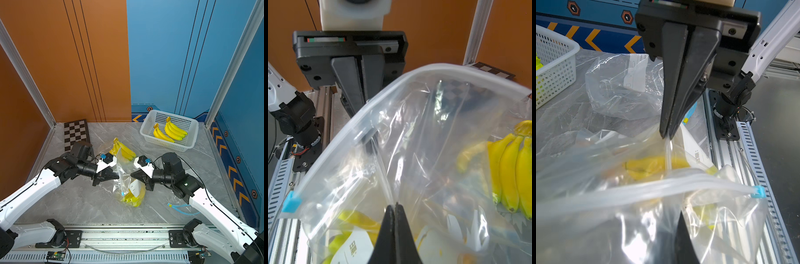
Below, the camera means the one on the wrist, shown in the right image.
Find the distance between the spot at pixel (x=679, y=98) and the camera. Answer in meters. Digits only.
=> 0.12
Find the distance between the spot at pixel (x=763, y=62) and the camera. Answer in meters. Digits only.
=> 0.34
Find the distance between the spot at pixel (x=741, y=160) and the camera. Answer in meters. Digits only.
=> 0.40
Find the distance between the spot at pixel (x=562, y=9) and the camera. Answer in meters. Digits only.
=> 0.56
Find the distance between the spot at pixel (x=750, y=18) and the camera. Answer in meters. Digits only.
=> 0.11
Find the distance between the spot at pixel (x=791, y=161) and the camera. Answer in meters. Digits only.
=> 0.41
